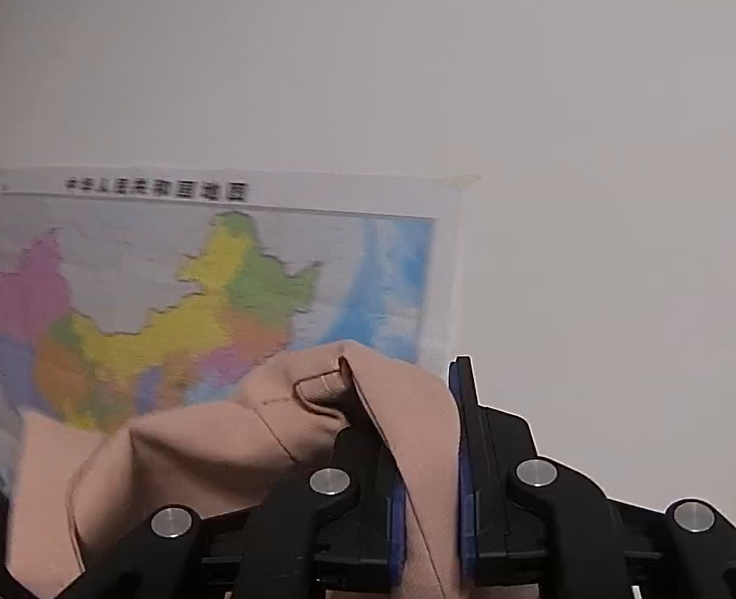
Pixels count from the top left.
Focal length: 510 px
Where in the image can you see the plain white wall? Return JSON.
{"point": [592, 83]}
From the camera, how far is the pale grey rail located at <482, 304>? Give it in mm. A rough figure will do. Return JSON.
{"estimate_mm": null}
I'd like the distance from the camera to the coloured map located at <208, 309>. Give it in mm. A rough figure will do. Return JSON.
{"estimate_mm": 669}
Please compute the straight-line distance between the spot at <252, 93> and the spot at <613, 288>. Give it in mm. A rough figure will do. Return JSON.
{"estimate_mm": 553}
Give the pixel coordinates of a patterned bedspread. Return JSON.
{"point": null}
